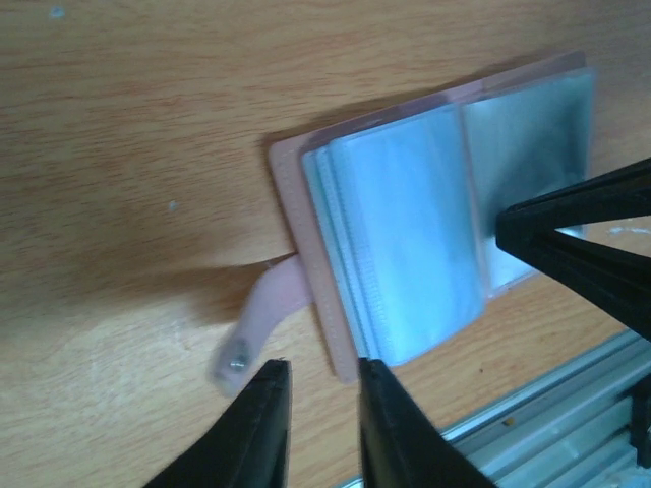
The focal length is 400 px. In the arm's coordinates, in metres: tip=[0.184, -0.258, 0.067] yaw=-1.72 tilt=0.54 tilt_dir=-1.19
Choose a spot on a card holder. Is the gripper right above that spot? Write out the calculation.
Card holder: pixel (388, 327)
Where the gripper would land: (253, 306)
Error right in the image ≈ 0.050 m
Error up in the image ≈ -0.013 m
Image right, in the arm's axes = (cos(yaw), sin(yaw)) = (cos(-1.72), sin(-1.72)) = (-0.149, -0.989)
Image up, in the arm's axes = (-sin(yaw), cos(yaw)) = (0.989, -0.149)
Move = error right * image right + error up * image up = 0.050 * (-0.149, -0.989) + (-0.013) * (0.989, -0.149) = (-0.020, -0.048) m
Target = tip + move = (0.184, -0.258) + (-0.020, -0.048) = (0.164, -0.306) m
Length of the move = sqrt((-0.020)^2 + (-0.048)^2) = 0.052 m
Lined up (within 0.02 m)? 0.052 >= 0.02, so no
